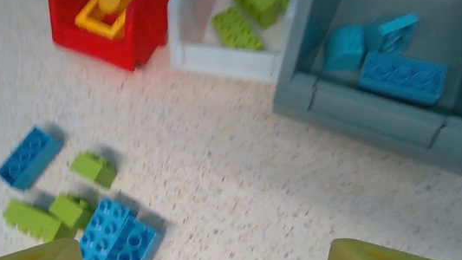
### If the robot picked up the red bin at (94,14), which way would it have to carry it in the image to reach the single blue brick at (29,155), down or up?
down

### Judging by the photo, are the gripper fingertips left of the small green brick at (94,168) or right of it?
right

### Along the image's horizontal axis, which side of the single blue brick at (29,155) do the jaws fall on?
right

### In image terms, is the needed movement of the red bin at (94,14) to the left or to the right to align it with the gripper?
right

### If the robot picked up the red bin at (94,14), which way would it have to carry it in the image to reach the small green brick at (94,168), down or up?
down

